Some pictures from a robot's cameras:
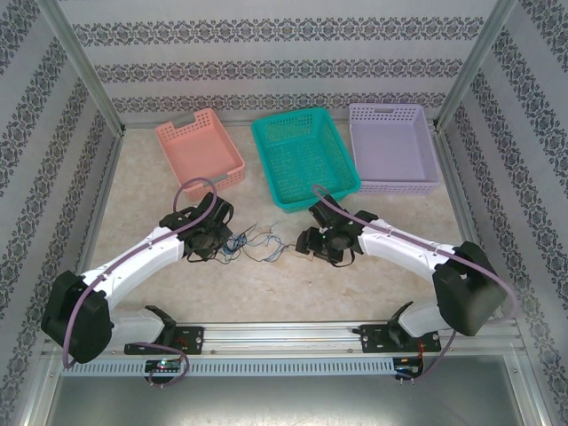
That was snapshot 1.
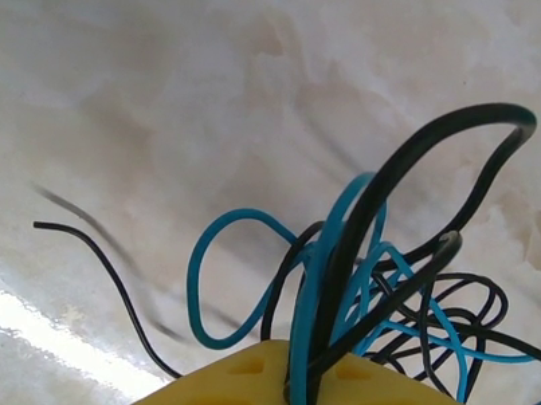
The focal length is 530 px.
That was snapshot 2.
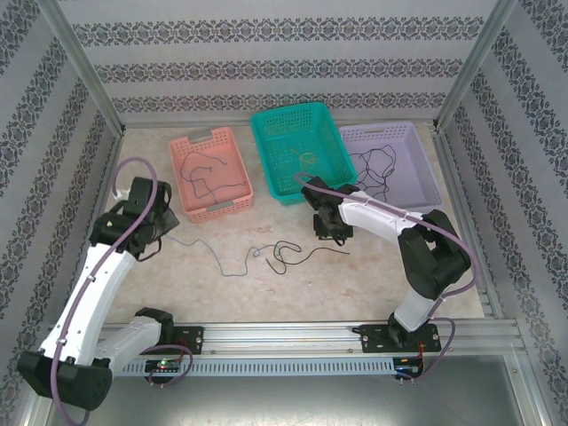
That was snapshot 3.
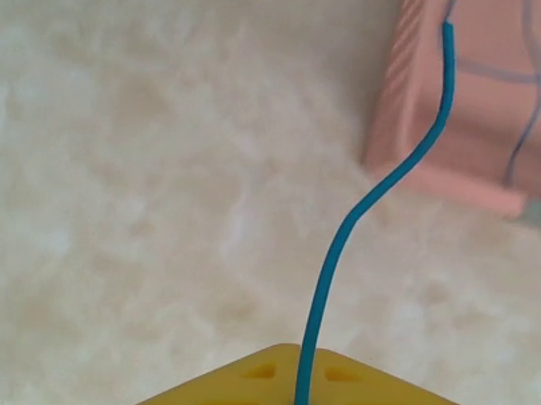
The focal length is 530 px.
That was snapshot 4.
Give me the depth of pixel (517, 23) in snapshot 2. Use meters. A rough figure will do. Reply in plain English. Roughly 0.18 m from the viewpoint.
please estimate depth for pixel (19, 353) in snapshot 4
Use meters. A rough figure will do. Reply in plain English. 0.28 m, roughly.
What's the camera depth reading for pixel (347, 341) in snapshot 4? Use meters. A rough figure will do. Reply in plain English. That's 0.30 m.
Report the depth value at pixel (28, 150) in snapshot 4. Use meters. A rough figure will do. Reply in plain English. Estimated at 0.29 m.
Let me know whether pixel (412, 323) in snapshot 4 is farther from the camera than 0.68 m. no
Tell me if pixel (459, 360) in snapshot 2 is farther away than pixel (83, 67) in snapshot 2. yes
